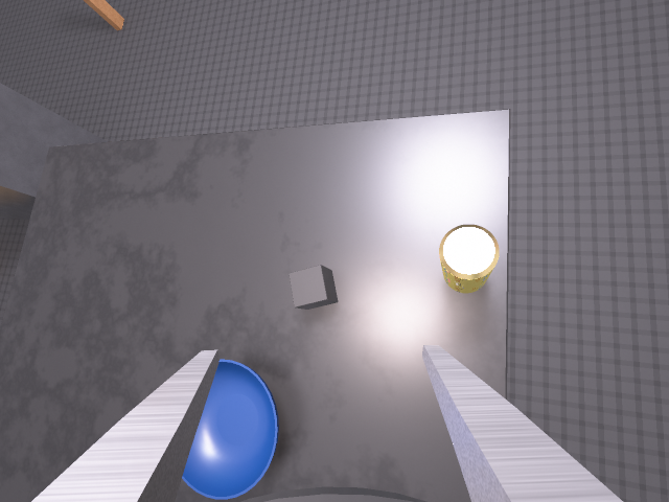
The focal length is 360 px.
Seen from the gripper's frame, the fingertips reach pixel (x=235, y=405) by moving 124 millimeters left, 300 millimeters down and 276 millimeters forward.
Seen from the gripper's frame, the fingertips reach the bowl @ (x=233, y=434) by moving 126 millimeters left, 332 millimeters down and 255 millimeters forward.
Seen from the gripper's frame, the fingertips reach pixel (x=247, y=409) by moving 106 millimeters left, 301 millimeters down and 268 millimeters forward.
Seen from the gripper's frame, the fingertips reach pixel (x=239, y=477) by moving 110 millimeters left, 355 millimeters down and 208 millimeters forward.
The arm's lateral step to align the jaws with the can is 136 millimeters right.
